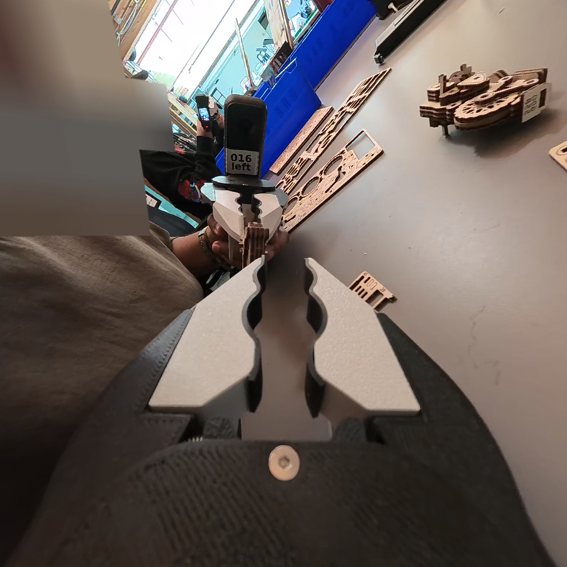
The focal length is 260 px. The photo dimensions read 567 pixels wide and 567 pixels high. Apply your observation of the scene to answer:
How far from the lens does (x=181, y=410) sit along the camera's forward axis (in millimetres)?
63

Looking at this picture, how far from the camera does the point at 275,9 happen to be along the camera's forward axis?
104.1 centimetres

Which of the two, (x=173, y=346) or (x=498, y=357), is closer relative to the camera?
(x=173, y=346)

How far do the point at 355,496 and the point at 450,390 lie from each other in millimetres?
39

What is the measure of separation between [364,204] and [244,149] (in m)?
0.15

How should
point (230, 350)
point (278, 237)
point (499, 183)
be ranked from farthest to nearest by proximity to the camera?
1. point (278, 237)
2. point (499, 183)
3. point (230, 350)

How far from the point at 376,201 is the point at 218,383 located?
22.7cm

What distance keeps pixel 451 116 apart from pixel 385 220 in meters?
0.09

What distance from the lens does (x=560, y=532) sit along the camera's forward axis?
78mm

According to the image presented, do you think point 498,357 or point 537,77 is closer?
point 498,357

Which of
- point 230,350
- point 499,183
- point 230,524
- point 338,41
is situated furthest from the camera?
point 338,41

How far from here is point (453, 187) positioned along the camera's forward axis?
18.2cm

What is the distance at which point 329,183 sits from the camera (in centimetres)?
33.2

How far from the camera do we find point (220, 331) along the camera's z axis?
85 millimetres

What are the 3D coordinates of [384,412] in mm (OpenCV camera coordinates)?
(24, 31, 63)

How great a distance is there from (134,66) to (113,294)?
20.453ft

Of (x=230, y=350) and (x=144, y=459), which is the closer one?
(x=144, y=459)

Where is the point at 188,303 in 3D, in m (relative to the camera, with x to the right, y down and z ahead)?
(-0.120, 0.025, 0.331)

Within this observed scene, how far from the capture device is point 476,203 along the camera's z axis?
0.16 meters

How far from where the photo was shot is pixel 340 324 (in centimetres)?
8.8

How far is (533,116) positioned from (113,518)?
0.841 ft

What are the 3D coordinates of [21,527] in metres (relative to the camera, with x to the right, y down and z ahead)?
(-0.160, 0.149, 0.161)

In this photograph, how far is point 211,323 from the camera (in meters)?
0.09
